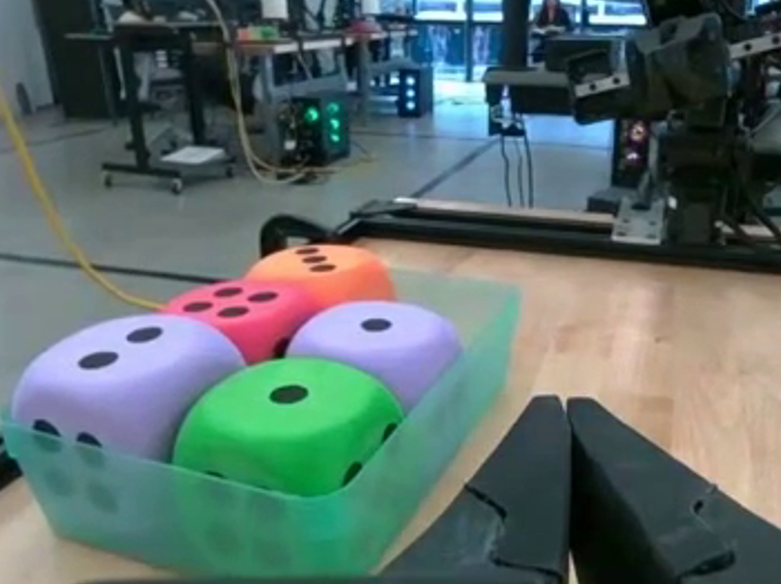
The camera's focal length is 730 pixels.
Range to the purple die at (389, 337)?
Answer:
approximately 37.4 centimetres
how far the red die at (255, 310) from the translucent green tray at (201, 524)
Answer:
approximately 12.8 centimetres
How wide must the gripper open to fit around the green die at (284, 431)?
Answer:
approximately 7.8 centimetres
